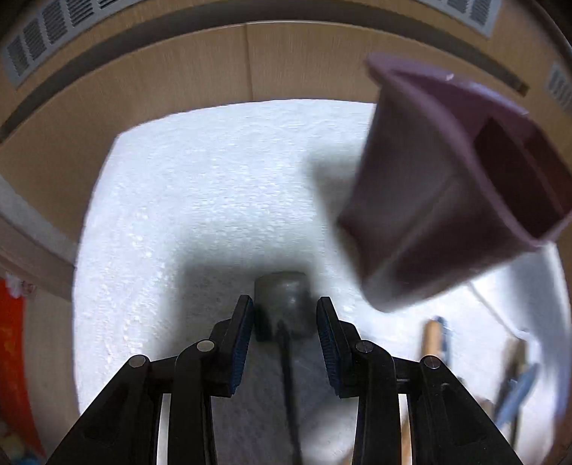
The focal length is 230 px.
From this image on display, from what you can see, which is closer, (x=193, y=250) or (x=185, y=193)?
(x=193, y=250)

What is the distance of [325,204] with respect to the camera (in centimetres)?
15.5

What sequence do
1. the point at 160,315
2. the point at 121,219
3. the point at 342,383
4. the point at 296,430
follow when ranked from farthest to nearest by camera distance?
the point at 121,219, the point at 160,315, the point at 296,430, the point at 342,383

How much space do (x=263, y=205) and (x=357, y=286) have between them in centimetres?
8.0

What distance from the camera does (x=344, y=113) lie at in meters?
0.208

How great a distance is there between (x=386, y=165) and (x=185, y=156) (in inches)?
6.39

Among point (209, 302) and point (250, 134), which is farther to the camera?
point (250, 134)

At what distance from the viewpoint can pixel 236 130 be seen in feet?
0.628

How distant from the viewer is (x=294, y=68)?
0.193 m

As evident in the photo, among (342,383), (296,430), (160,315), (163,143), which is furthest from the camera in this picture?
(163,143)

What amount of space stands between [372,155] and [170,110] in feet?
0.765

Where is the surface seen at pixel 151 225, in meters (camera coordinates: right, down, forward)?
(-0.096, -0.005, 0.146)

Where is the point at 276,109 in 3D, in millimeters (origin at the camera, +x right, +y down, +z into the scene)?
(-9, -123, 208)

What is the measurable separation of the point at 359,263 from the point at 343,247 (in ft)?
0.049

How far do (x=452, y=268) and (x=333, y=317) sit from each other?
0.054 m

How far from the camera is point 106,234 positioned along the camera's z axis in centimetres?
14.2

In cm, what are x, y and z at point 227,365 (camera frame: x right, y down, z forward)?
(-1.9, 4.3, 6.5)

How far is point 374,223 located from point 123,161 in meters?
0.223

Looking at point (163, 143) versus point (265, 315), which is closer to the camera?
point (265, 315)

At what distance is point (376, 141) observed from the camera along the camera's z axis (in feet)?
0.259

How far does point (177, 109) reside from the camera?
0.213m

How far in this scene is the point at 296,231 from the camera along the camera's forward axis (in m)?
0.145

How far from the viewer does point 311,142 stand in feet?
0.605
